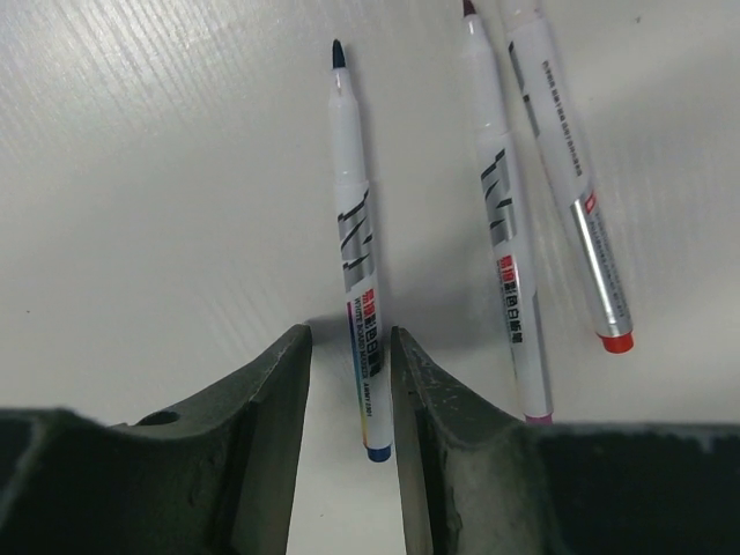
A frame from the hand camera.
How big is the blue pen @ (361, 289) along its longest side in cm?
Roughly 13.3 cm.
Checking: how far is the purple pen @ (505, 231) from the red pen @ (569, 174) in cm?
Roughly 2.2 cm.
